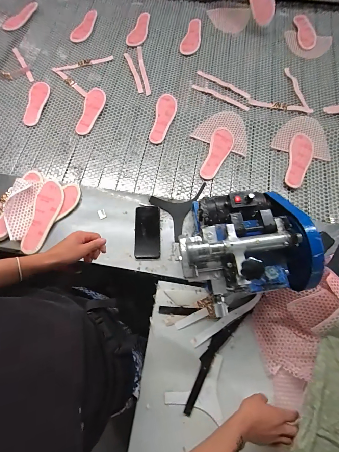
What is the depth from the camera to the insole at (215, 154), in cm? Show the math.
Edge pixels: (226, 128), (208, 180)
True span across the view ≈ 20.0 cm
Span in pixels = √((226 − 208)² + (180 − 128)²) = 55 px
Focal length ≈ 230 px
Depth = focal length × true span / span in pixels = 230 × 20.0 / 55 = 83.6 cm
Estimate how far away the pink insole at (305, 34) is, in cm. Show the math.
Edge pixels: (301, 14), (309, 50)
True span across the view ≈ 16.8 cm
Span in pixels = √((309 − 301)² + (50 − 14)²) = 37 px
Depth = focal length × true span / span in pixels = 230 × 16.8 / 37 = 104.4 cm
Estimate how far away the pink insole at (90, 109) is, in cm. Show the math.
Edge pixels: (98, 88), (83, 135)
True span across the view ≈ 20.1 cm
Span in pixels = √((98 − 83)² + (135 − 88)²) = 49 px
Depth = focal length × true span / span in pixels = 230 × 20.1 / 49 = 94.3 cm
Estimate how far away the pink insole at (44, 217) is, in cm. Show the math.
Edge pixels: (54, 180), (28, 255)
True span across the view ≈ 24.8 cm
Span in pixels = √((54 − 28)² + (255 − 180)²) = 79 px
Depth = focal length × true span / span in pixels = 230 × 24.8 / 79 = 72.2 cm
